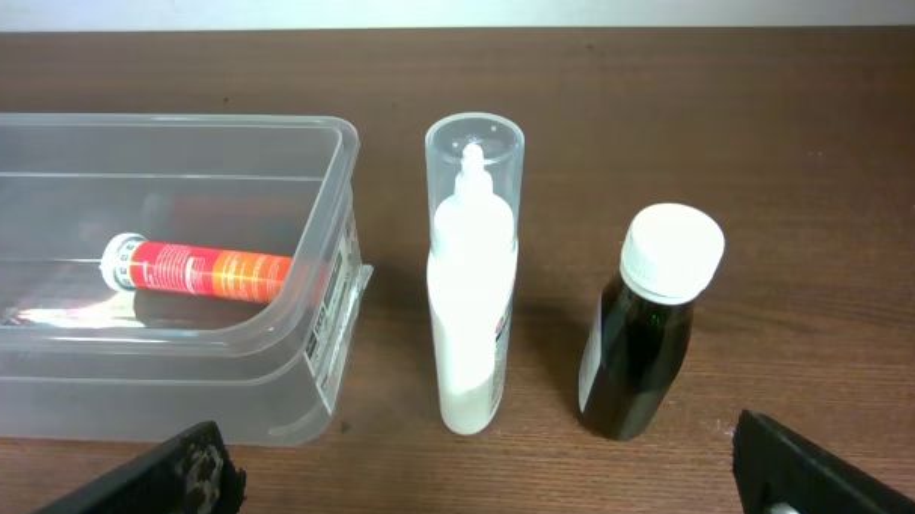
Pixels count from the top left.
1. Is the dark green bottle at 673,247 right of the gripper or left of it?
Hmm, right.
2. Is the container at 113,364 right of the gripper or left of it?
Hmm, left.
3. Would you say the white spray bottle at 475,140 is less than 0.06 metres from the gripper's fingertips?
No
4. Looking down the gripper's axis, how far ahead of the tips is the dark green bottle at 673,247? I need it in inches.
3 inches along the approach axis.
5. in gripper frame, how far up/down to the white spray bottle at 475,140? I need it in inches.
Move 2 inches up.
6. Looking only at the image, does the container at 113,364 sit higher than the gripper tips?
Yes.
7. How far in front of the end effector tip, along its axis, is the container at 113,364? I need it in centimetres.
That'd be 7 centimetres.
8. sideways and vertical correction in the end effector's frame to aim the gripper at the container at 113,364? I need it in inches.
Shift 5 inches left and 1 inch down.
